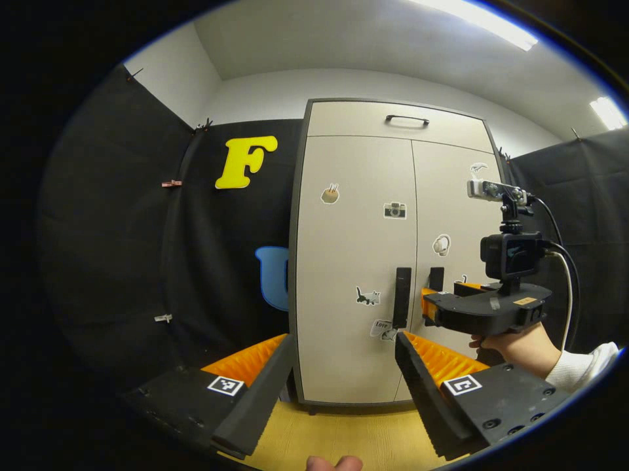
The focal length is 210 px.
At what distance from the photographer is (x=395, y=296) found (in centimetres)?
36.0

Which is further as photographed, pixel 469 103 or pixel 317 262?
pixel 469 103

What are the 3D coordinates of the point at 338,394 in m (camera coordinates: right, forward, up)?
(0.042, 0.398, -0.473)

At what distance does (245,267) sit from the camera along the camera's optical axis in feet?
2.810

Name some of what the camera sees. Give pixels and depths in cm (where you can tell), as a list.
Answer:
- curved handle [407,118]: 41.8 cm
- shoe cabinet [352,262]: 41.0 cm
- yellowish wooden floor [346,434]

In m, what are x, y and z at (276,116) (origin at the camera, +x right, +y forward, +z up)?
(-0.234, 0.983, 0.744)

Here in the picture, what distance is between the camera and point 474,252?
36.7 centimetres

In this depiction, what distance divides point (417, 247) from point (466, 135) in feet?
1.259

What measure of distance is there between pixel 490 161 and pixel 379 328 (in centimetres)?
54.5

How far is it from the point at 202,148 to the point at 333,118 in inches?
31.74

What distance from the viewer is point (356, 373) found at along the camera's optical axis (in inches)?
15.54

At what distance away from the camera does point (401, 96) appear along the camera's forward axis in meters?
0.936

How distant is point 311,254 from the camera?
0.424 metres

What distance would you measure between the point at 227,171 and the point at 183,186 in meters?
0.244

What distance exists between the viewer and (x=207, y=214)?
34.19 inches

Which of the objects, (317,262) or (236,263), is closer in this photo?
(317,262)

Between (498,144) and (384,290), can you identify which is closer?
(384,290)

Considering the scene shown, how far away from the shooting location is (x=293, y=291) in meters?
0.423
